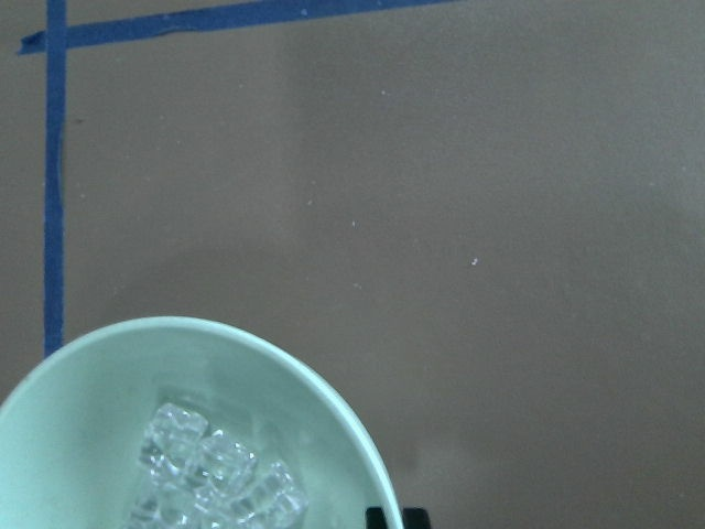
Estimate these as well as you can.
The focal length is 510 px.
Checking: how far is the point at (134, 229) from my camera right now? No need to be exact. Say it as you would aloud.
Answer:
twenty-one centimetres
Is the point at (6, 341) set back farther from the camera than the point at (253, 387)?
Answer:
yes
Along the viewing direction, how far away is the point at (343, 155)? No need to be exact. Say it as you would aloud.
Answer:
twenty centimetres
